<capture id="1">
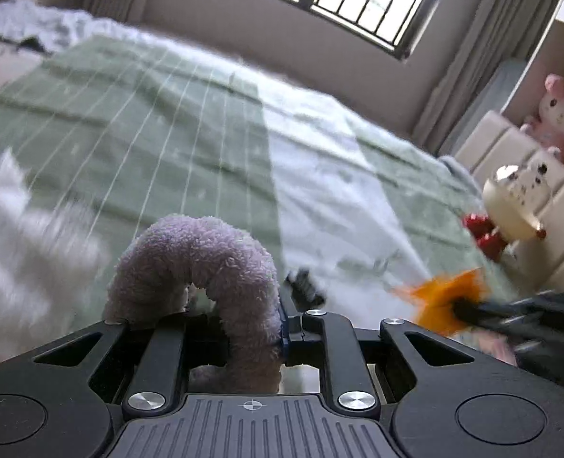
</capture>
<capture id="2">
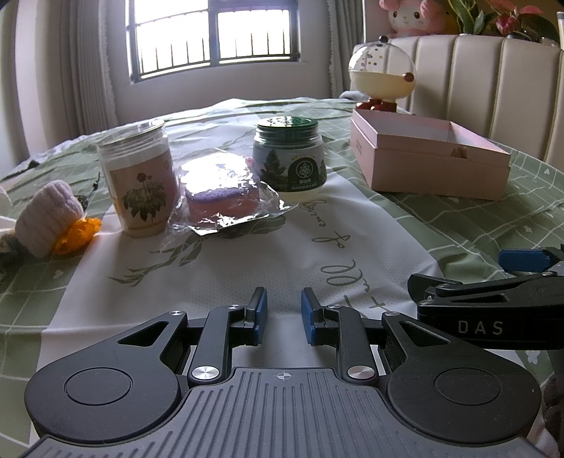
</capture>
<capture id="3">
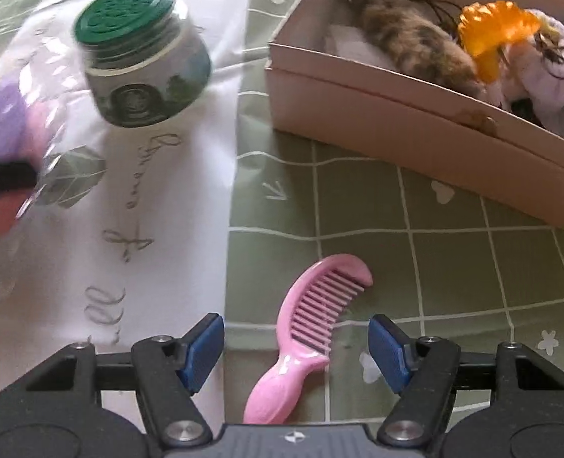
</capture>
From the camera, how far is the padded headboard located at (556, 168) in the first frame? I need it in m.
0.890

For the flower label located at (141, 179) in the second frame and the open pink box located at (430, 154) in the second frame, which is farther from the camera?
open pink box

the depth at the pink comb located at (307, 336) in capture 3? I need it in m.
0.174

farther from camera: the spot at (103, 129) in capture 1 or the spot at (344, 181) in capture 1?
spot at (344, 181) in capture 1

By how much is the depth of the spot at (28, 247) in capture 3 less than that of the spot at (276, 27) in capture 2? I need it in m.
1.449

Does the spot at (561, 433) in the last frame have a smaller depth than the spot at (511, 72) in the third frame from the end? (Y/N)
Y

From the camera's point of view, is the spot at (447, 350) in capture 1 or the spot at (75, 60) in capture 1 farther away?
spot at (75, 60) in capture 1

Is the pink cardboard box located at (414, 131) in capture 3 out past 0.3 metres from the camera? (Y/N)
N

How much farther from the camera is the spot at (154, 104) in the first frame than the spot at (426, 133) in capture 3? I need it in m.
0.461

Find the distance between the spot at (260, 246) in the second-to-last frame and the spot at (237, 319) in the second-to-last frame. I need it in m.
0.111

